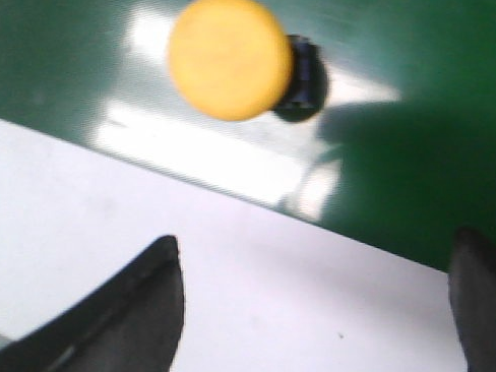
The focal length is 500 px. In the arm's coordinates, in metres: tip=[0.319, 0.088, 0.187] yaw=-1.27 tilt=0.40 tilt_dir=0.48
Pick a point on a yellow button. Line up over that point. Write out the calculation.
Yellow button: at (229, 44)
Going straight down, the gripper lands at: (342, 214)
Gap right in the picture ≈ -0.028 m
Gap up in the picture ≈ 0.059 m
Picture right, in the arm's axes = (cos(yaw), sin(yaw)) = (cos(-1.27), sin(-1.27)) = (0.296, -0.955)
Picture up, in the arm's axes = (-sin(yaw), cos(yaw)) = (0.955, 0.296)
Move = gap right × picture right + gap up × picture up = -0.028 × (0.296, -0.955) + 0.059 × (0.955, 0.296) = (0.048, 0.044) m
Goal = tip + move = (0.319, 0.088) + (0.048, 0.044) = (0.367, 0.132) m
Length of the move = √(0.048² + 0.044²) = 0.065 m
Lined up before the move (within 0.02 m)? 0.065 ≥ 0.02, so no
